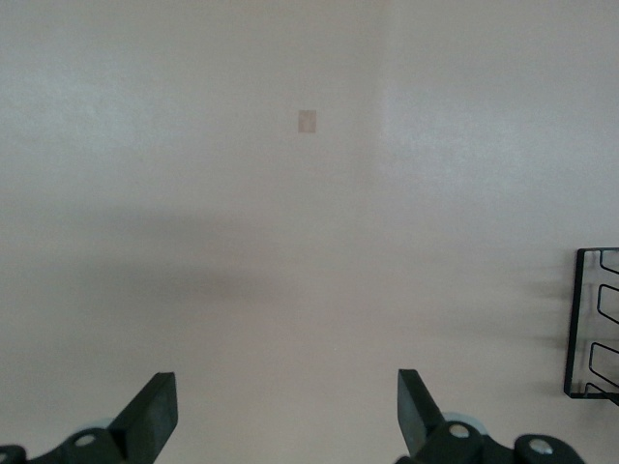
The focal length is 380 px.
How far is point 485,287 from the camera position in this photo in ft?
1.77

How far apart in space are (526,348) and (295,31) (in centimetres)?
55.8

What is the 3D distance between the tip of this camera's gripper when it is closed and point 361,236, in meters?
0.38

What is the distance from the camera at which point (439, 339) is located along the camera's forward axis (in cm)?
55.2

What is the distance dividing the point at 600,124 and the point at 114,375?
0.78 meters

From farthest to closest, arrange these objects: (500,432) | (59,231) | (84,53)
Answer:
(500,432), (59,231), (84,53)

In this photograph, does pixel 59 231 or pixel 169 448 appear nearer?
pixel 59 231

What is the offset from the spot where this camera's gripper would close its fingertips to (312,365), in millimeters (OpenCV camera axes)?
(11, 132, 397)

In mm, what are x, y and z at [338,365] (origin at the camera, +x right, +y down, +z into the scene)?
(38, 194, 560)

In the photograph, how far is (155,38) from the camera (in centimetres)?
49.4

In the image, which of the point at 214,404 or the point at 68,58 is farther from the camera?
the point at 214,404

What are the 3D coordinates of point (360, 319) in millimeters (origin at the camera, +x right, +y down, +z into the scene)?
(70, 122, 549)

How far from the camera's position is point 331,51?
49.4 cm

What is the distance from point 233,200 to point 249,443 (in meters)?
0.38

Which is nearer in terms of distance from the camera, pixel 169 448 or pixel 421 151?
pixel 421 151

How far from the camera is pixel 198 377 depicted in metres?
0.57

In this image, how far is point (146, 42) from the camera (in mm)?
494

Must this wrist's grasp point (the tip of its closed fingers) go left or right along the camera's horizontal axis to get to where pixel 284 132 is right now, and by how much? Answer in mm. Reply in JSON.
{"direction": "left", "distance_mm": 27}

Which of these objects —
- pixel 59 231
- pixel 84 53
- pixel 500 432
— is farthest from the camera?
pixel 500 432

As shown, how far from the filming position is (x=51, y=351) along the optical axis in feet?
1.85

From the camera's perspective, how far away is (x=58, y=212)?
53.1 cm

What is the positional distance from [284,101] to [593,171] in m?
0.43

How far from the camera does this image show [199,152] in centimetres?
51.6

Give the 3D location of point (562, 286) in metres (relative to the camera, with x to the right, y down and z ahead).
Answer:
(0.362, 0.073, 0.538)

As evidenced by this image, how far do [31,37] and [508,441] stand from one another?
89.6 centimetres

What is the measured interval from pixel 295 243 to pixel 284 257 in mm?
26

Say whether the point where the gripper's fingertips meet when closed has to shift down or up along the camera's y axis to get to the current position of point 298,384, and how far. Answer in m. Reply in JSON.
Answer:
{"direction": "down", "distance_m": 0.162}
